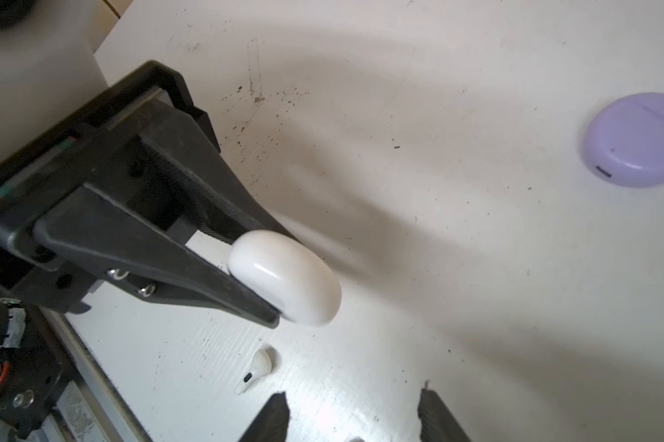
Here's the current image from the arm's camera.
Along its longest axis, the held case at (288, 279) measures 4.4 centimetres.
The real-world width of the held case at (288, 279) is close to 2.3 centimetres.
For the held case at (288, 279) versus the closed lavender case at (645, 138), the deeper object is the closed lavender case.
